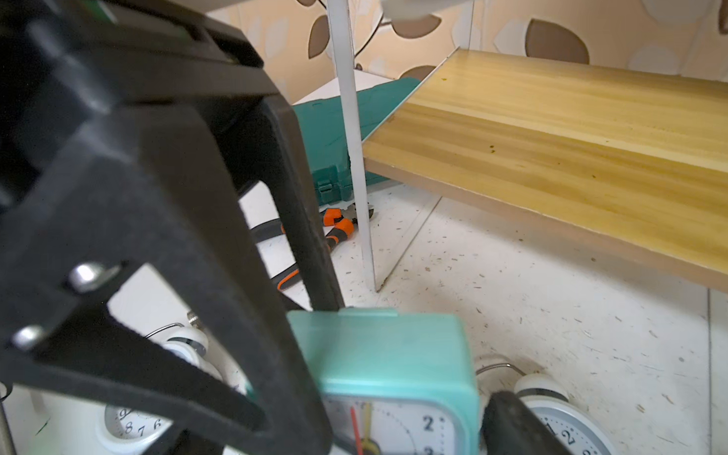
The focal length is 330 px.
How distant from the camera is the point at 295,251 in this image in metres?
0.11

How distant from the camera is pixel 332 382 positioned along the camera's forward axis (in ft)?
0.28

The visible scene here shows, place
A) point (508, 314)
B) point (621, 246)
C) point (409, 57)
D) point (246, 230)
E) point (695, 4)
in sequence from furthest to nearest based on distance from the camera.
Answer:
point (409, 57), point (695, 4), point (508, 314), point (621, 246), point (246, 230)

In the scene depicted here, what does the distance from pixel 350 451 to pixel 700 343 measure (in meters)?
0.36

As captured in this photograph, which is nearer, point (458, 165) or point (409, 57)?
point (458, 165)

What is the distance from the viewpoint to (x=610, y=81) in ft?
0.91

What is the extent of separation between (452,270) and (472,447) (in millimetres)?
288

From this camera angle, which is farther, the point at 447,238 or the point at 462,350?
the point at 447,238

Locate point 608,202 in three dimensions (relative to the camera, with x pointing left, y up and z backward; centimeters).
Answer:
(-13.4, 1.3, -19.0)

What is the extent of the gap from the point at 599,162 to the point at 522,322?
16.1cm

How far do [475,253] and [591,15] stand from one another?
0.35 m

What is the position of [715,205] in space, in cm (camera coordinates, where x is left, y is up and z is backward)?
(-18.4, 1.1, -18.2)

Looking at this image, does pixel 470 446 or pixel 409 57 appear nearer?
pixel 470 446

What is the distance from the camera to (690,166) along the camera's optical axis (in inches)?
8.01

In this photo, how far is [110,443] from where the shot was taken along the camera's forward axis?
0.26m

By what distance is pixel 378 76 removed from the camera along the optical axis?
2.389ft

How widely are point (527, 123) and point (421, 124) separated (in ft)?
0.25

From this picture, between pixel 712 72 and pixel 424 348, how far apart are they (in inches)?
21.76

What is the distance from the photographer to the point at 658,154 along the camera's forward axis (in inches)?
8.33

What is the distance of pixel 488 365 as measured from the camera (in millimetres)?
296

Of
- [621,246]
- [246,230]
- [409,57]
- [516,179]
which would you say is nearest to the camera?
[246,230]

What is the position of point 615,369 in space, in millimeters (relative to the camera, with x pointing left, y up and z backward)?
(-208, -110, -287)

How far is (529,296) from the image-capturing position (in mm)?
337
